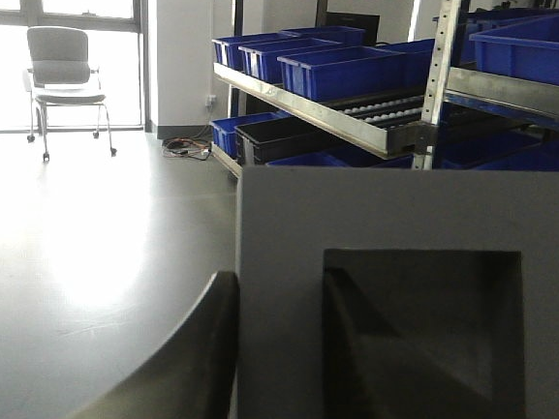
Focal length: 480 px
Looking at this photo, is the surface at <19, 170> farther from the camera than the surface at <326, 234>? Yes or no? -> yes
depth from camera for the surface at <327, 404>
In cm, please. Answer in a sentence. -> In camera coordinates, the surface at <327, 404> has a depth of 11.2 cm.
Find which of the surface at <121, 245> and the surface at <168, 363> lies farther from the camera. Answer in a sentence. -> Comparing the surface at <168, 363> and the surface at <121, 245>, the more distant object is the surface at <121, 245>.
